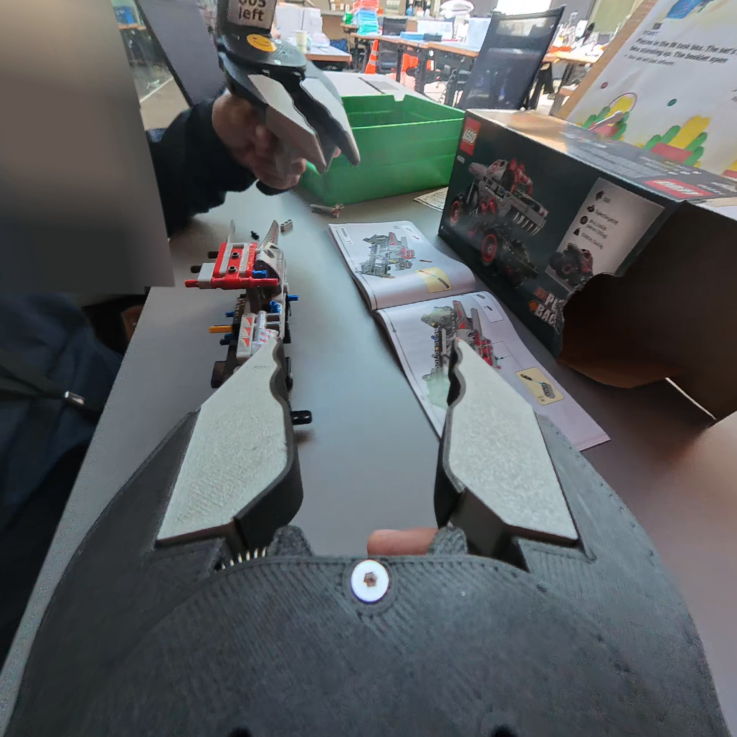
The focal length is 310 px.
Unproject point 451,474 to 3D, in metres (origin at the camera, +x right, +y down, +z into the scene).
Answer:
(0.019, 0.025, 0.072)

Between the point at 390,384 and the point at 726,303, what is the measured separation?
0.253 meters

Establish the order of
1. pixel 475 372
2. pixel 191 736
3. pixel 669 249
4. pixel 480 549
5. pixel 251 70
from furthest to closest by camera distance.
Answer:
pixel 251 70
pixel 669 249
pixel 475 372
pixel 480 549
pixel 191 736

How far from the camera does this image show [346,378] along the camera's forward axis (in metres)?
0.264

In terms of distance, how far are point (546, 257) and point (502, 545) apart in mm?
288

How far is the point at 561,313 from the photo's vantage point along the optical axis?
0.847 feet

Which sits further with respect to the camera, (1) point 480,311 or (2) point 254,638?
(1) point 480,311

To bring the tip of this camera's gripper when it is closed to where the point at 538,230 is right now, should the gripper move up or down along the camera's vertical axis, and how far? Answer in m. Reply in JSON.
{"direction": "up", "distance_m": 0.111}

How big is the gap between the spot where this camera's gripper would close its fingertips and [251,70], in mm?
283

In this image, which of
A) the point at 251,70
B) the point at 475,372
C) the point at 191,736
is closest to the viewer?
the point at 191,736

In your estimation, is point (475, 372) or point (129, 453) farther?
point (129, 453)

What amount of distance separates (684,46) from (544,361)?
1.117 ft

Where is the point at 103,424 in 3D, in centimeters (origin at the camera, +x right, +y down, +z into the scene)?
(-19.1, 4.0, 22.3)

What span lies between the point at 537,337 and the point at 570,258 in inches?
3.16

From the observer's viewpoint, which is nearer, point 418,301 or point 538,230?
point 538,230

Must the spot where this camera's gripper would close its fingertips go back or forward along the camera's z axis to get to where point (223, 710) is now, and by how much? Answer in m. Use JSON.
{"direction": "back", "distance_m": 0.115}

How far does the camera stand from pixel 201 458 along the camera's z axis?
75mm

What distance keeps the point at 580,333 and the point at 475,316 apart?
0.107 metres

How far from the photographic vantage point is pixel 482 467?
0.241 feet

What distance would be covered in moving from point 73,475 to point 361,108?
715 mm

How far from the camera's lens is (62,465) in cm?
25.4

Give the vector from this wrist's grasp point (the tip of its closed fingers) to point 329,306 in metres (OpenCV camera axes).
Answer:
(-0.041, -0.052, 0.174)

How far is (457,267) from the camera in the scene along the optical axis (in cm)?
35.7

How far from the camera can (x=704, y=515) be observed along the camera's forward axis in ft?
0.667

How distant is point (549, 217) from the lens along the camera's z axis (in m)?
0.269

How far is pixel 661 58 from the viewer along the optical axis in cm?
31.7

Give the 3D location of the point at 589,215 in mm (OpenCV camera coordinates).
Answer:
(169, -117, 236)
